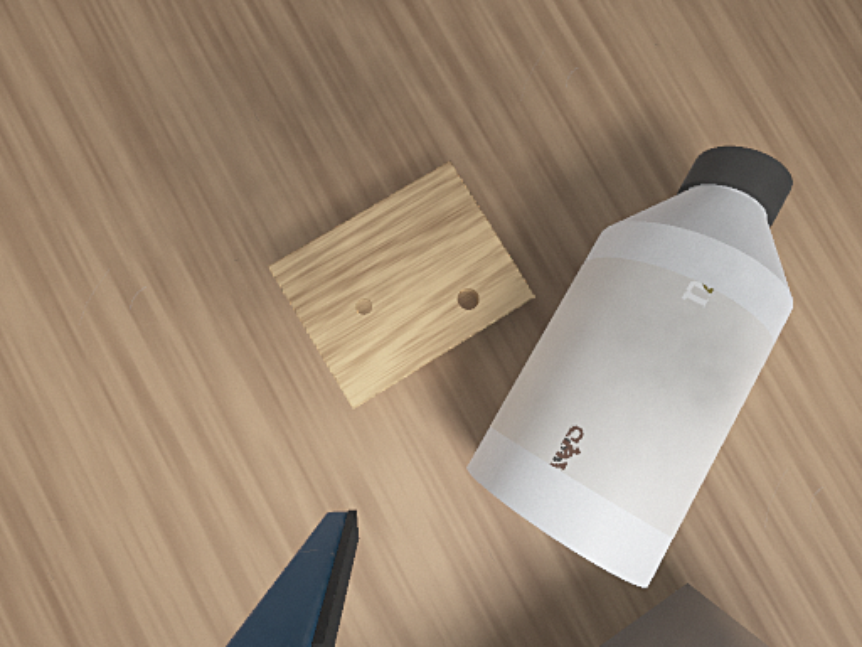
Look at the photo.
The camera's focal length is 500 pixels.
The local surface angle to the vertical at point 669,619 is 0 deg.
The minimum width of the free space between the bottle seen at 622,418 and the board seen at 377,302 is 1 cm.
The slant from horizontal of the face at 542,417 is 51 deg.
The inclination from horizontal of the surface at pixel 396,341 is 0 deg.
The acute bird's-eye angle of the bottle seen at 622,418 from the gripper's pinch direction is 58 deg.
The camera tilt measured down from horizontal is 85 deg.
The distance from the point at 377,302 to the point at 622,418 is 9 cm.
